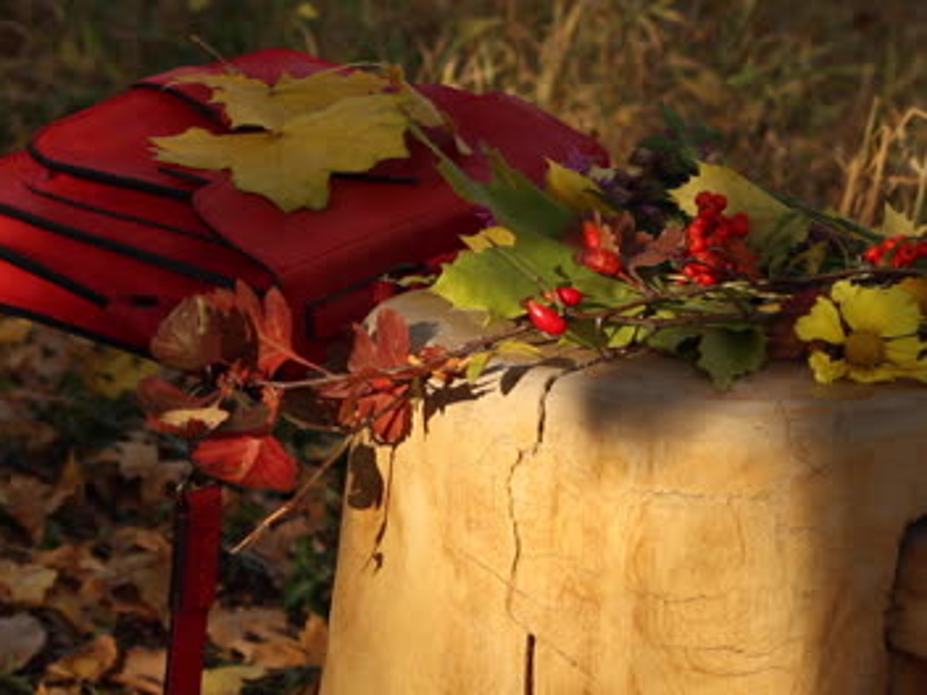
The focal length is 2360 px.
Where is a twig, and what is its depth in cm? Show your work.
Position in the image: (293, 498)
Opposite edges: (230, 554), (354, 438)
Span in the image = sqrt((354 - 230)**2 + (554 - 438)**2) = 170 px
Physical span ~ 9.3 cm
Depth = focal length * physical span / span in the image = 2360 * 9.3 / 170 = 129.1 cm
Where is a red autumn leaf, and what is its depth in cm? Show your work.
Position in the image: (375, 388)
Opposite edges: (375, 438), (385, 309)
Span in the image = sqrt((385 - 375)**2 + (438 - 309)**2) = 129 px
Physical span ~ 7.0 cm
Depth = focal length * physical span / span in the image = 2360 * 7.0 / 129 = 128.1 cm
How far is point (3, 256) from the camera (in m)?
1.43
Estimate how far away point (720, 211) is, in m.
1.31
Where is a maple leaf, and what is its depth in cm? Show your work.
Position in the image: (298, 148)
Opposite edges: (159, 159), (404, 132)
Span in the image = sqrt((404 - 159)**2 + (159 - 132)**2) = 246 px
Physical span ~ 14.8 cm
Depth = focal length * physical span / span in the image = 2360 * 14.8 / 246 = 142.0 cm
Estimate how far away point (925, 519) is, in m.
1.22
